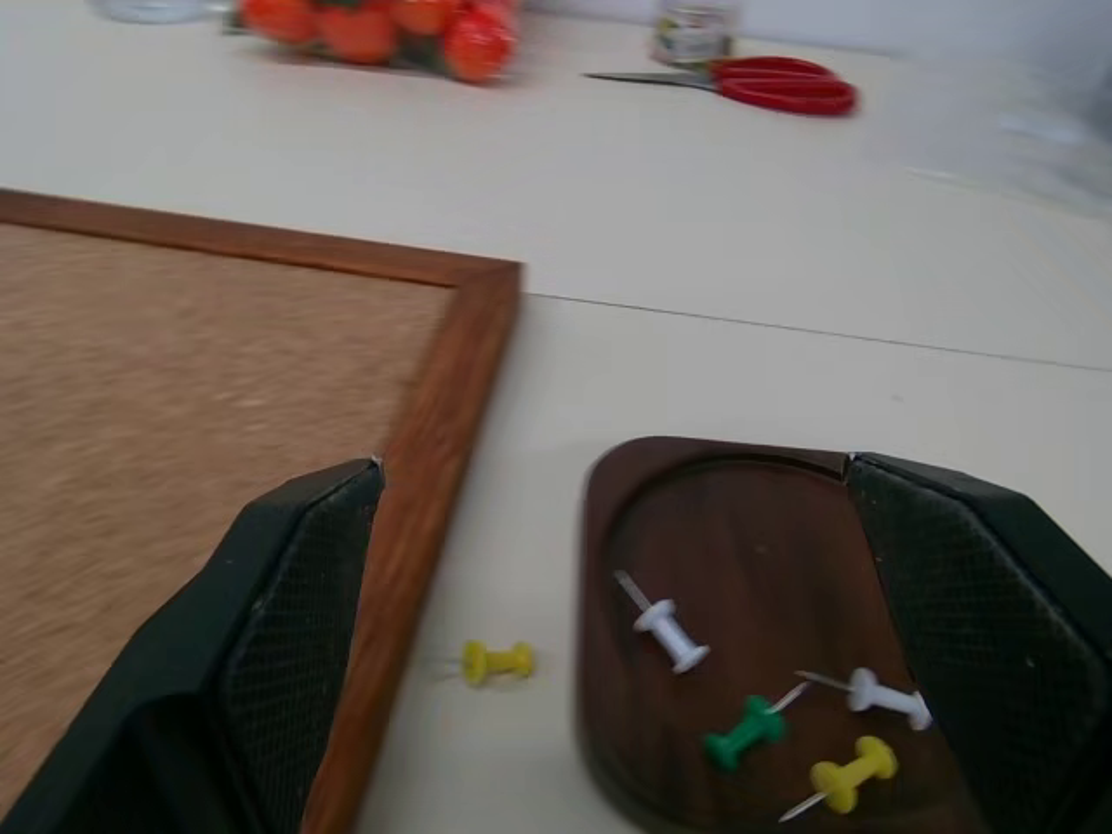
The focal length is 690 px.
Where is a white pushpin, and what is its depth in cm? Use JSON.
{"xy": [657, 615], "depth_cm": 13.7}
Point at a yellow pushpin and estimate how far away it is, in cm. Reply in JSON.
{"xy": [480, 661], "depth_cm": 13.7}
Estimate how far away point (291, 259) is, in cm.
22.4
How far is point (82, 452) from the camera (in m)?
0.157
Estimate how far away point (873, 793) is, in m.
0.118
